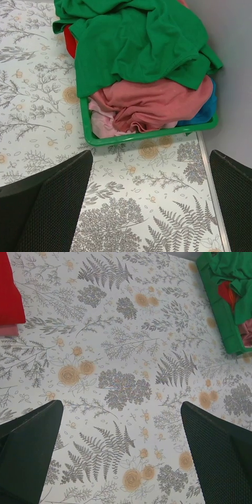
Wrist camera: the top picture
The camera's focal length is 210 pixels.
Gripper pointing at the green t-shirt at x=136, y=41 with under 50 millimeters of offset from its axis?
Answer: Yes
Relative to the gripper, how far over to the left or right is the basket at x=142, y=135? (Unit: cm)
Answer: About 1.6 centimeters left.
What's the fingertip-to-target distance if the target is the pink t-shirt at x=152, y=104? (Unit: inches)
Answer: 7.3 inches in a straight line.
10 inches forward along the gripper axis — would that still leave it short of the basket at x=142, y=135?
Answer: No
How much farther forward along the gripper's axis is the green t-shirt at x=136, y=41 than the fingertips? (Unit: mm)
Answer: Looks like 220 millimeters.
